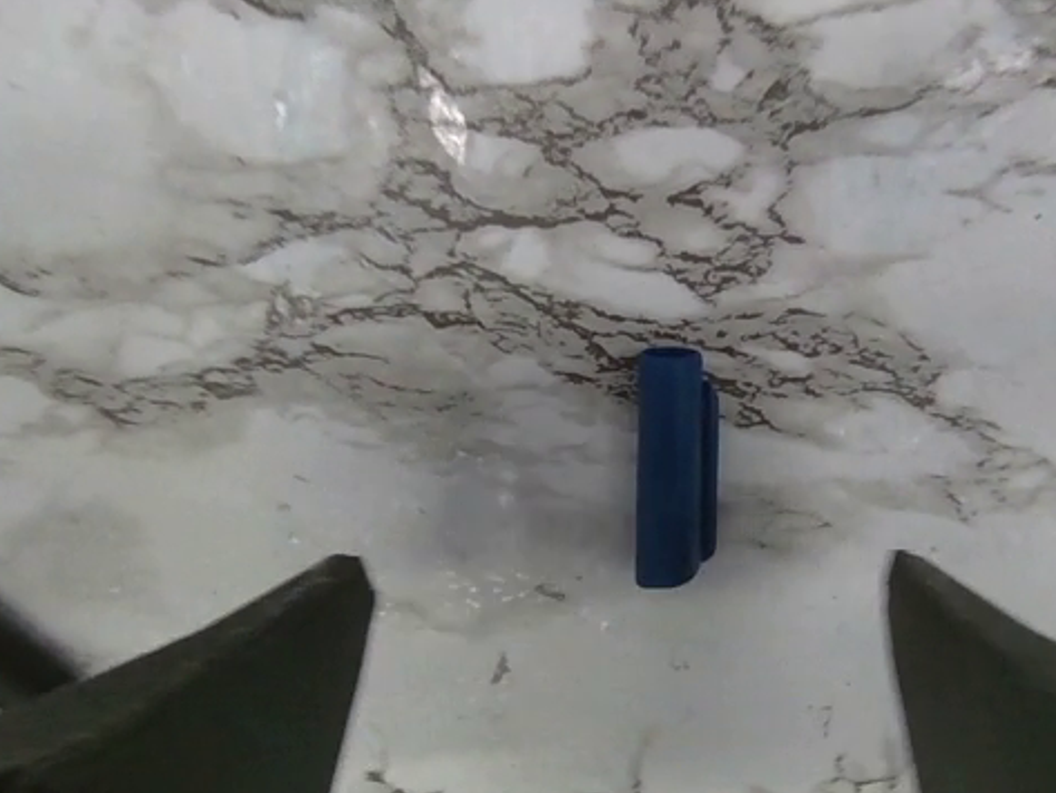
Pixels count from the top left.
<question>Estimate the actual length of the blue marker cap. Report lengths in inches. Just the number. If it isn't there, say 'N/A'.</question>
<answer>1.7</answer>
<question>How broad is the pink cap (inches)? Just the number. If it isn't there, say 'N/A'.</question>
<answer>N/A</answer>
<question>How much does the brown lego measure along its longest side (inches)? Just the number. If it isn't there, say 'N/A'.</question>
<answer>N/A</answer>
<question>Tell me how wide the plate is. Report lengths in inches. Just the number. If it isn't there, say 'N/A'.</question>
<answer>N/A</answer>
